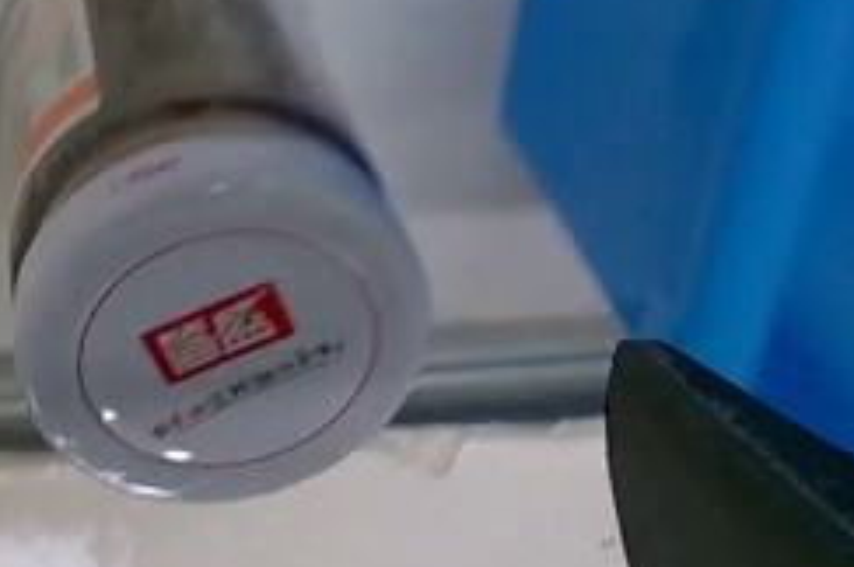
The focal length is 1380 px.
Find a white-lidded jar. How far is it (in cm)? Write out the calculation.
Pixel: (218, 285)
Endpoints: (15, 218), (386, 199)
Size in the image = sqrt((386 - 15)^2 + (218 - 199)^2) = 371 px
Physical size ≈ 5.3 cm
Distance = focal length * physical size / size in the image = 1380 * 5.3 / 371 = 19.7 cm
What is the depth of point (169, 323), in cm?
19.3
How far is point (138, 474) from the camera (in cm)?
20.6
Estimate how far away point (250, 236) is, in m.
0.187
